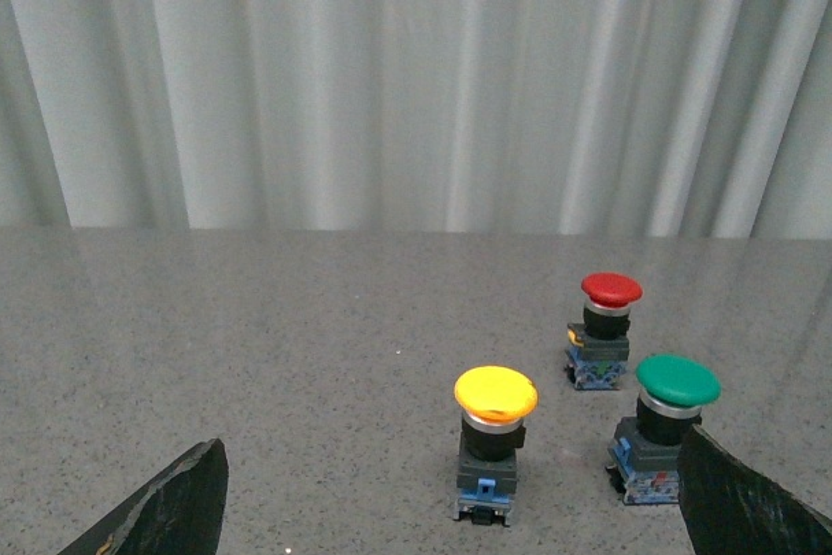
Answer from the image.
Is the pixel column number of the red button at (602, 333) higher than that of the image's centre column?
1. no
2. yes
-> 2
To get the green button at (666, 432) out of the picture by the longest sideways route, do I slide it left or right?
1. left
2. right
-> 1
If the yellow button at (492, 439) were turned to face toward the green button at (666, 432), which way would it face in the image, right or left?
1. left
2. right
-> 2
